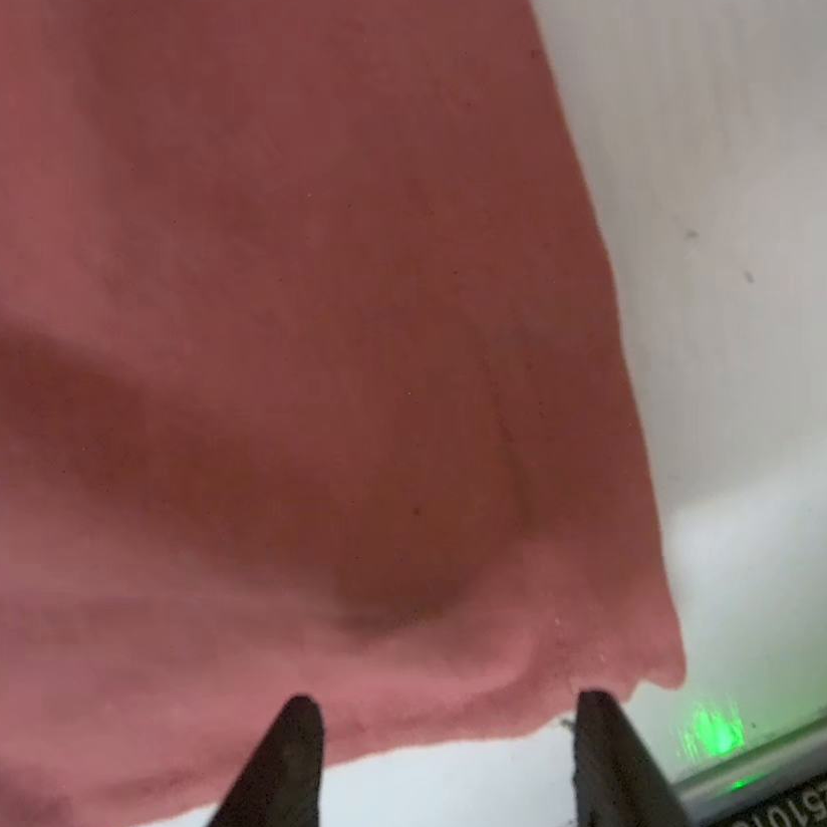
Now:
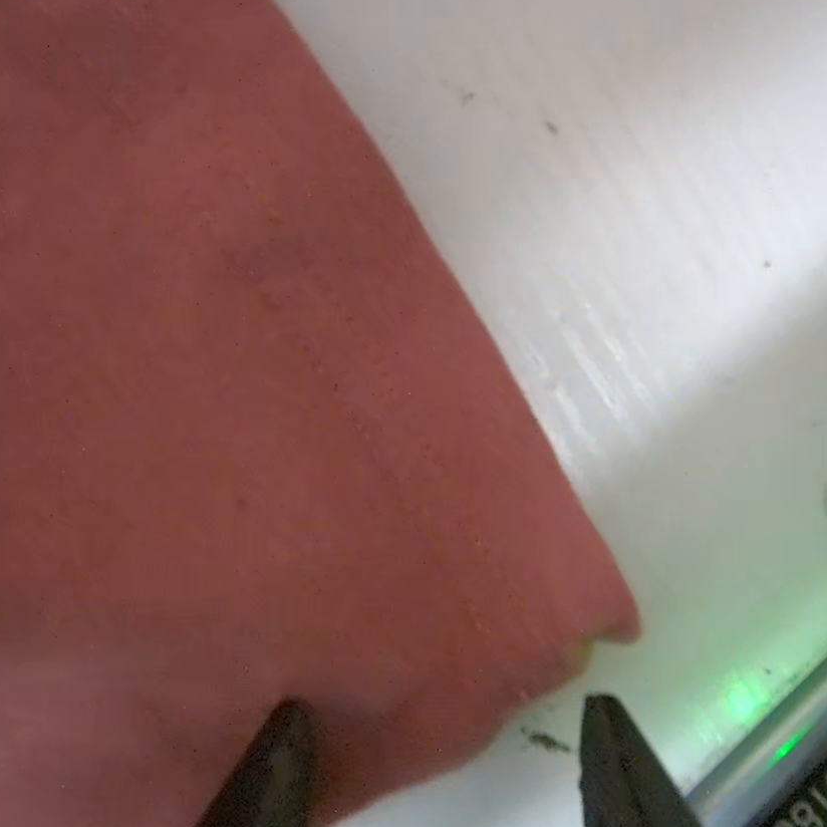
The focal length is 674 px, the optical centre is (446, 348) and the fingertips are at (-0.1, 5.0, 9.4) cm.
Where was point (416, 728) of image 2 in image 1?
[490, 701]
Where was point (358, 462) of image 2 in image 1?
[511, 501]
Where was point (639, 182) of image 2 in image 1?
[803, 340]
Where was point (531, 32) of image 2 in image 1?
[762, 196]
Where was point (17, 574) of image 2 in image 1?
[246, 525]
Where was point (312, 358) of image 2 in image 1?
[502, 414]
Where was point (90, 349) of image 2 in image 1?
[340, 366]
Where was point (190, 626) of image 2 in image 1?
[354, 592]
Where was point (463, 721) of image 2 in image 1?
[527, 705]
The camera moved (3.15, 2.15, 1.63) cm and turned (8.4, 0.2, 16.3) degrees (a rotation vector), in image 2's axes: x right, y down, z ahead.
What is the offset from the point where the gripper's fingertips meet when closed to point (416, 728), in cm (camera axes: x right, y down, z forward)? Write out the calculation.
Match in image 1: (490, 701)
Lens distortion: small
With the camera's turn undone = (490, 701) rotated by (-8.4, -0.2, -16.3) degrees = (613, 807)
Shift in x = 613 - 416 = 197 px
Pixels from centre = 613 - 446 = 167 px
Depth = (focal length × move right - pixels from centre × move ahead) / shift = (674 × 3.15 - 167 × 1.63) / 197 = (2123.1 - 272.21) / 197 = 1850.89 / 197 = 9.4 cm
Right of the camera ≈ -0.4 cm
Down from the camera ≈ 5.0 cm
From the fingertips = (right, down, depth) - fingertips = (-0.4, 5.0, 9.4) - (-0.1, 5.0, 9.4) = (-0.3, 0.0, 0.0) cm
Between the fingers? yes
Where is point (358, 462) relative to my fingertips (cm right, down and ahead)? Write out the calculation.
Match in image 1: (511, 501)
Lens distortion: small
With the camera's turn undone = (511, 501) rotated by (-8.4, -0.2, -16.3) degrees = (568, 582)
Shift in x = 568 - 358 = 210 px
Pixels from centre = 568 - 446 = 122 px
Depth = (focal length × move right - pixels from centre × move ahead) / shift = (674 × 3.15 - 122 × 1.63) / 210 = (2123.1 - 198.86) / 210 = 1924.24 / 210 = 9.2 cm
Right of the camera = (x - centre x) × depth / focal length = (358 - 446) × 9.2 / 674 = -1.2 cm
Down from the camera = (y - centre y) × depth / focal length = (462 - 348) × 9.2 / 674 = 1.6 cm
From the fingertips = (right, down, depth) - fingertips = (-1.2, 1.6, 9.2) - (-0.1, 5.0, 9.4) = (-1.1, -3.4, -0.2) cm
Between the fingers? no
